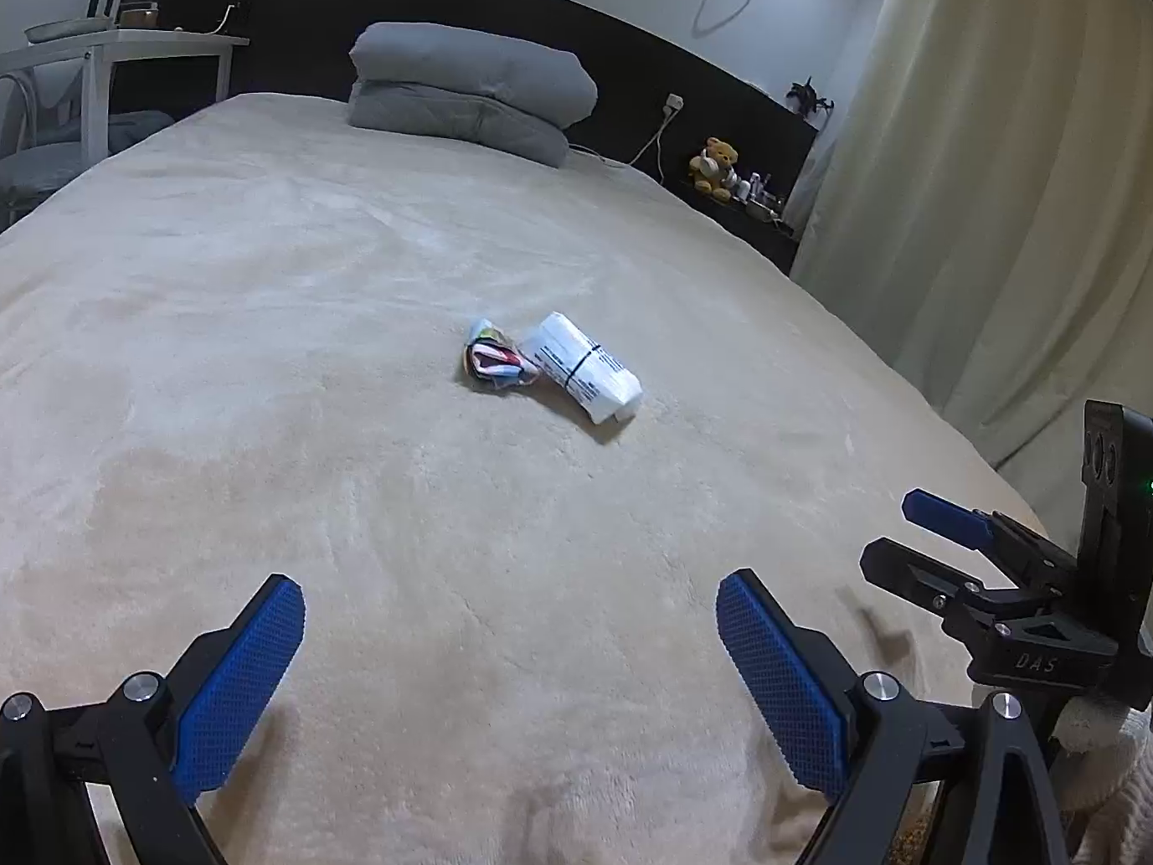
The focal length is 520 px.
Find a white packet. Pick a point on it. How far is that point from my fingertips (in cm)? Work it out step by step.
Where the fingertips would meet: at (513, 573), depth ≈ 13.1 cm
White packet: at (563, 352), depth ≈ 32.3 cm
Ahead = object depth − fingertip depth = 32.3 − 13.1 = 19.2 cm
Right of the fingertips ≈ 3.2 cm
Down from the fingertips ≈ -8.9 cm
Straight-line distance = √(ahead² + right² + down²) = √(19.2² + 3.2² + (-8.9)²) = 21.4 cm
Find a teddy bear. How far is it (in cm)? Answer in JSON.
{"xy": [712, 167], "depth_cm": 177.8}
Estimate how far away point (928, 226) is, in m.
1.224
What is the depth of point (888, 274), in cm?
141.9
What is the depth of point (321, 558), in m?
0.189
